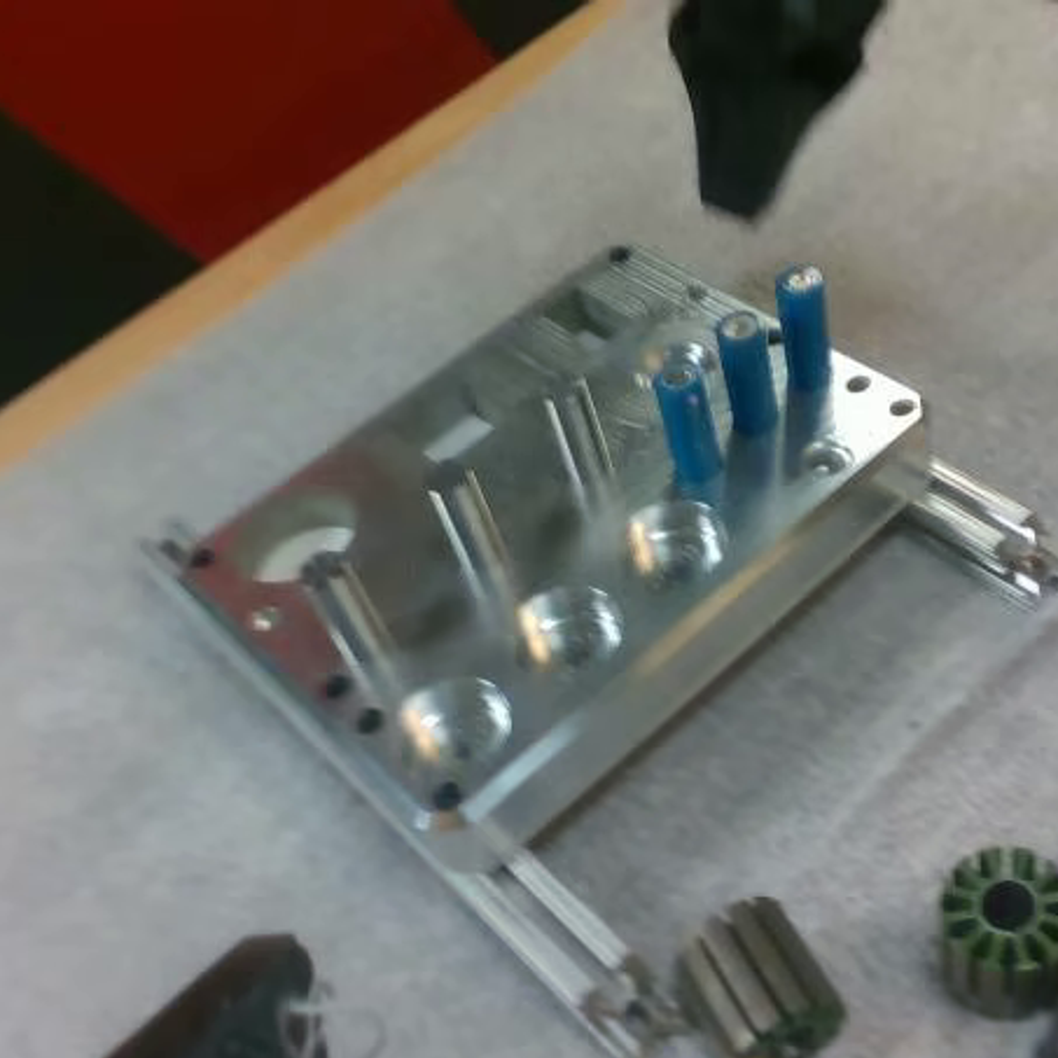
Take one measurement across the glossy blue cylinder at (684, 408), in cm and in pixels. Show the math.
Physical span: about 4.8 cm
Edges: (673, 360), (701, 481)
Span in pixels = sqrt((701 - 673)^2 + (481 - 360)^2) = 124 px
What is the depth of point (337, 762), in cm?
50.5
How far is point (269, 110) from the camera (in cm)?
110.3
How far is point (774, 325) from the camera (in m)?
0.58
